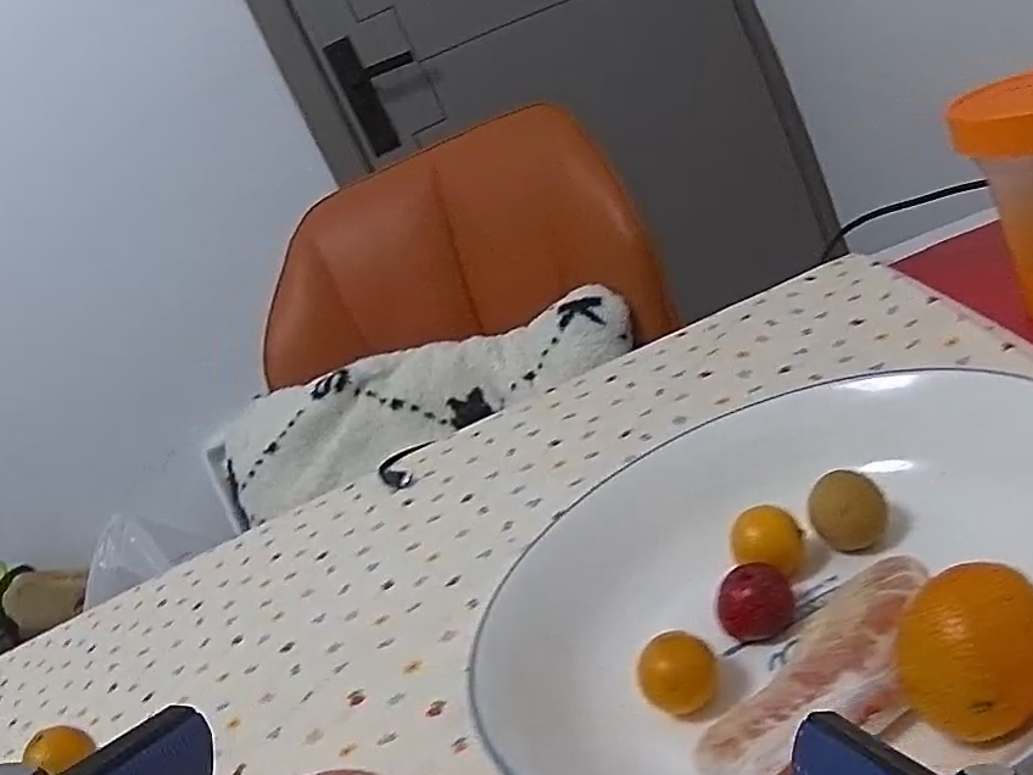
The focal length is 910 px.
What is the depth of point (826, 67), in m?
1.339
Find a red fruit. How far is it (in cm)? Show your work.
Position in the image: (752, 603)
Opposite edges: (755, 563), (755, 641)
Apparent size = 641 − 563 = 78 px
Real size ≈ 2.2 cm
Depth = focal length × real size / apparent size = 910 × 2.2 / 78 = 25.7 cm
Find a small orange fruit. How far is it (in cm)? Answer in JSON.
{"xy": [975, 636], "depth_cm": 17.1}
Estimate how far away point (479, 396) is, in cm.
85.2
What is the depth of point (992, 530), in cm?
24.0
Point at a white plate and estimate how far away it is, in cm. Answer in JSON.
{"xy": [989, 466], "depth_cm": 25.2}
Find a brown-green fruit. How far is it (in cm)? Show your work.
Position in the image: (847, 509)
Opposite edges: (847, 470), (847, 551)
Apparent size = 551 − 470 = 81 px
Real size ≈ 2.4 cm
Depth = focal length × real size / apparent size = 910 × 2.4 / 81 = 27.0 cm
